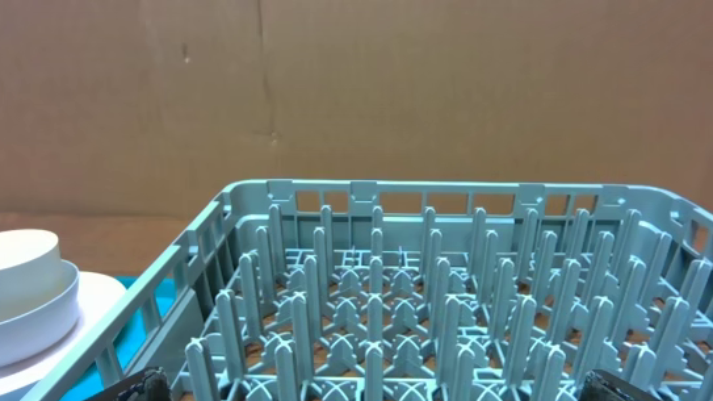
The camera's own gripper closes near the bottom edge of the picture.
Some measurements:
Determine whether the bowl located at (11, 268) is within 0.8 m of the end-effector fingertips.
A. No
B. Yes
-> B
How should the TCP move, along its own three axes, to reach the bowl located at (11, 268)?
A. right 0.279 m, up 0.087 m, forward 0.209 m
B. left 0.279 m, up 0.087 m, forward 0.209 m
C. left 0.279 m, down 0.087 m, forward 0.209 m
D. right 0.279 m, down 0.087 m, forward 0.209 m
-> C
